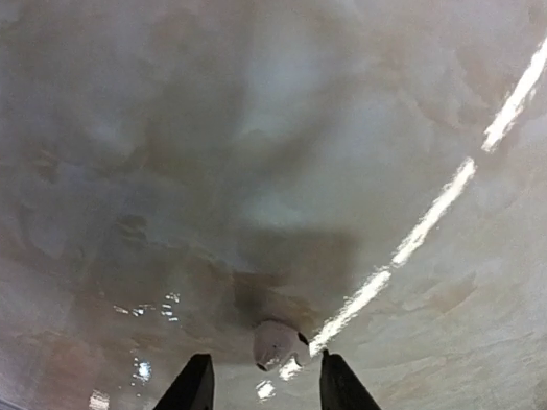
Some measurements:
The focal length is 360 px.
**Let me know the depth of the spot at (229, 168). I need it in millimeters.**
Approx. 82 millimeters.

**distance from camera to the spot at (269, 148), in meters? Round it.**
Approx. 0.08 meters.

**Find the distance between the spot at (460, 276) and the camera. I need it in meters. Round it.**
Approx. 0.11 meters.

